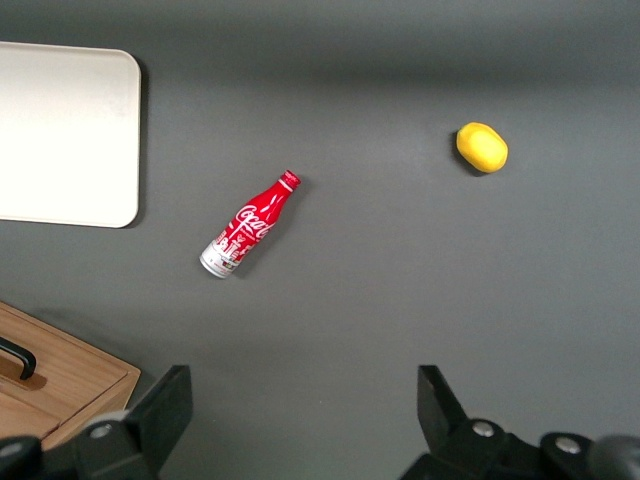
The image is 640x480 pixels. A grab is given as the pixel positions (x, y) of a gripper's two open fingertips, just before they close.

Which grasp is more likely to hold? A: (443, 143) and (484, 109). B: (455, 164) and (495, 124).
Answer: B

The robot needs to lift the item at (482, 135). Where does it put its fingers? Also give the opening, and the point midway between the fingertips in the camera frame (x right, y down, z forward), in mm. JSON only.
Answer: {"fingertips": [[459, 169], [499, 128]], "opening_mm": 85, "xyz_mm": [233, -139, 578]}

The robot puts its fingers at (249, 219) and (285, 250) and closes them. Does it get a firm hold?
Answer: No

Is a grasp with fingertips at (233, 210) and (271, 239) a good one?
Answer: Yes

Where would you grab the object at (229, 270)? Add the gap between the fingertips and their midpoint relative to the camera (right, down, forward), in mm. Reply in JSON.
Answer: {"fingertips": [[236, 206], [271, 238]], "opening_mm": 72, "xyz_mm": [-108, -27, 594]}

